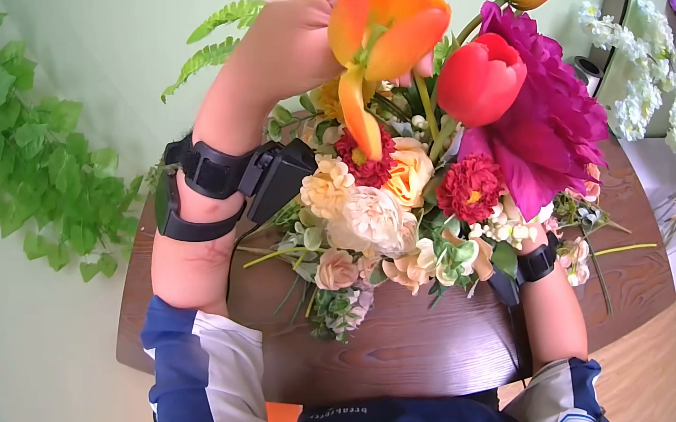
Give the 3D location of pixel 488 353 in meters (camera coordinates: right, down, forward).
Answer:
(0.213, 0.206, 0.333)

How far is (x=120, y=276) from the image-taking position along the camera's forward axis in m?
0.607

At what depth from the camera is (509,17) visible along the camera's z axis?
130 mm

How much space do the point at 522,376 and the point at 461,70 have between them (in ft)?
1.367

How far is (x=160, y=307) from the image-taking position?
0.218 metres

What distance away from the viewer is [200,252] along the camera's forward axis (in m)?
0.206

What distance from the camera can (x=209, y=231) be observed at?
196mm

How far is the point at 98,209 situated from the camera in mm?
541

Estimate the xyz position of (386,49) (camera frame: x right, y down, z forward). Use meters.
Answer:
(0.017, -0.058, 0.091)

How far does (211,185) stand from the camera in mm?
169

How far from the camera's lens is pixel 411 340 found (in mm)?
366

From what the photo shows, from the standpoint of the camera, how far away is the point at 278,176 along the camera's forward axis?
0.612 ft

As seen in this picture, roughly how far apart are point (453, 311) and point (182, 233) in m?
0.357

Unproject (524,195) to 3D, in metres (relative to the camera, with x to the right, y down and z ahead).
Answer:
(0.115, -0.008, 0.151)

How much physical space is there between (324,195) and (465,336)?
316 millimetres

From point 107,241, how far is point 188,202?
70.4 cm
